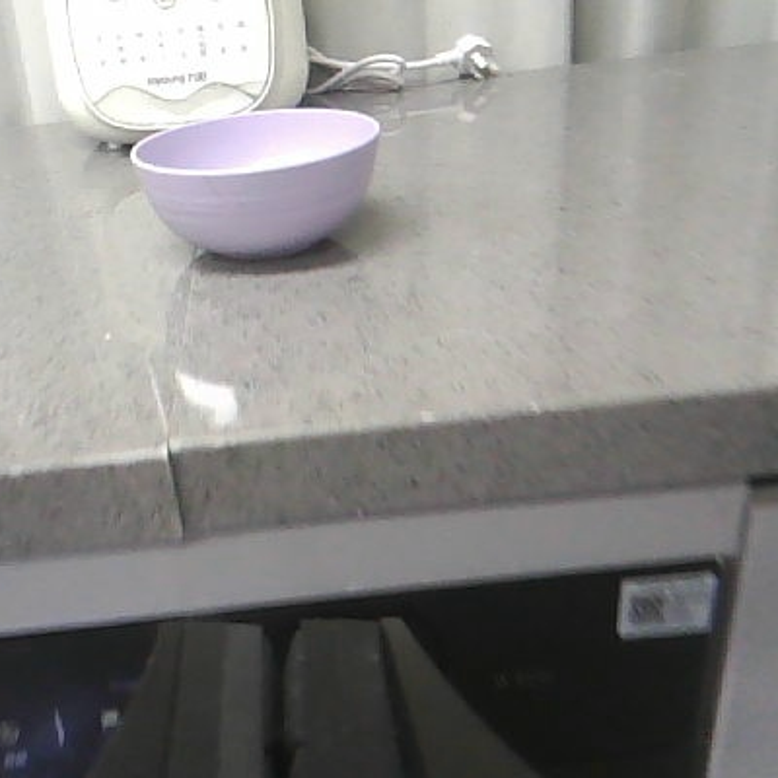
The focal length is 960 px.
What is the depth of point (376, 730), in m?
0.09
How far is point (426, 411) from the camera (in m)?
0.36
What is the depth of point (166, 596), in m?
0.40
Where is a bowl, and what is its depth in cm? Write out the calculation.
Position in the image: (261, 183)
Endpoints: (146, 195), (371, 173)
Span in pixels = sqrt((371 - 146)**2 + (195 - 173)**2) = 226 px
Actual span ~ 11.7 cm
Distance from the camera = focal length * actual span / span in pixels = 960 * 11.7 / 226 = 49.7 cm
